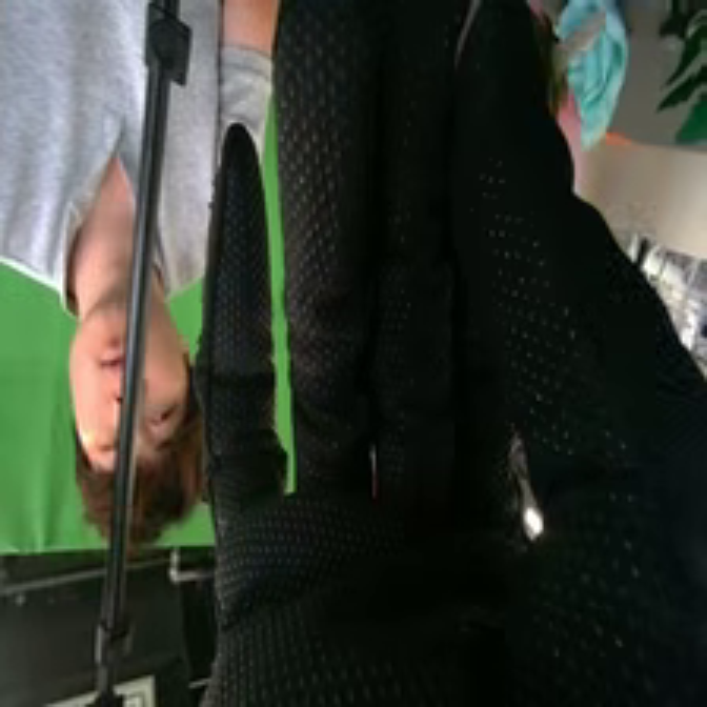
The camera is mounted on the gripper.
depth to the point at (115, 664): 46.7 centimeters
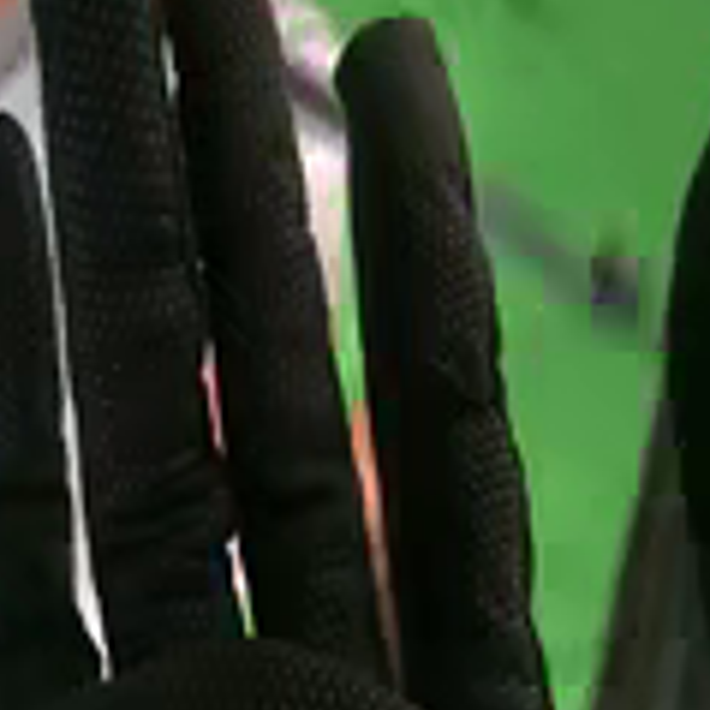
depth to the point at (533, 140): 141.8 centimeters
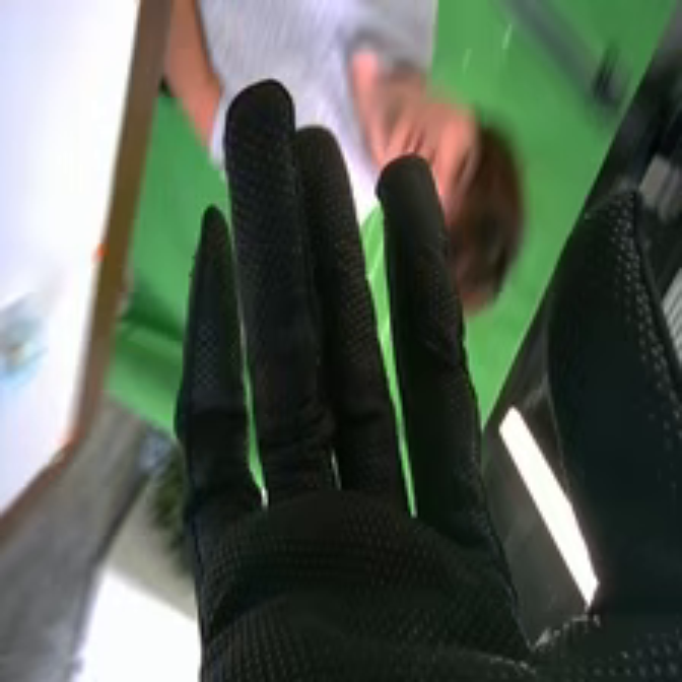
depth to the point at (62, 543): 174.4 centimeters
